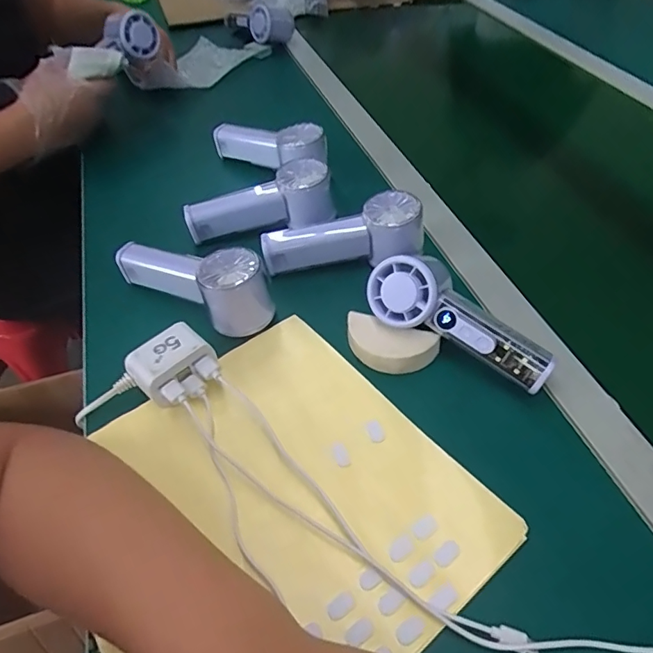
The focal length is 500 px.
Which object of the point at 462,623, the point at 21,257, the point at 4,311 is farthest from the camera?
the point at 4,311

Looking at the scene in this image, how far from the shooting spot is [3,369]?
113.4cm

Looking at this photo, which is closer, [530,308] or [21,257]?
[530,308]

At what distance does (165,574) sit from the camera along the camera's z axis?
263 mm

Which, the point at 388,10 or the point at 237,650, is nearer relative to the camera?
the point at 237,650

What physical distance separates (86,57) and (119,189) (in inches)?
8.06

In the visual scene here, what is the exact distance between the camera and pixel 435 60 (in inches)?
55.10

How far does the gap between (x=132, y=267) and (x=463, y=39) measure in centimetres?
130.5

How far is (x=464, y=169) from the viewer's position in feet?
5.71

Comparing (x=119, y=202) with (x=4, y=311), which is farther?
(x=4, y=311)

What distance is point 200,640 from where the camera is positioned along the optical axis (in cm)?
23.0

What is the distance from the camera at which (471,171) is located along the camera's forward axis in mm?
1745

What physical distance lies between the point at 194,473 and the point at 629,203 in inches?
34.95

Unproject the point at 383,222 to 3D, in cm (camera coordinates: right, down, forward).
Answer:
(5.2, -9.4, 45.1)

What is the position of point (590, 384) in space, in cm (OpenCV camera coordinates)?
(21.1, 4.6, 39.7)

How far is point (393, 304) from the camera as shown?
0.40 meters

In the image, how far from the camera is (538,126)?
1.60 metres

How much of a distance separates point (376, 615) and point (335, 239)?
0.993 ft

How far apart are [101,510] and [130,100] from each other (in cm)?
60.8

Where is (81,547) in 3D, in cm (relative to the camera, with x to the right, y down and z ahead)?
(-13.2, 11.8, 26.6)

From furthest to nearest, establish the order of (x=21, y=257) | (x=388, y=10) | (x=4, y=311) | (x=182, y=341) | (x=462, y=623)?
(x=388, y=10) > (x=4, y=311) > (x=21, y=257) > (x=182, y=341) > (x=462, y=623)

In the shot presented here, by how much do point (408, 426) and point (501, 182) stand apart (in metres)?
1.59

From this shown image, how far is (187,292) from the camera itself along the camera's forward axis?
0.48 meters
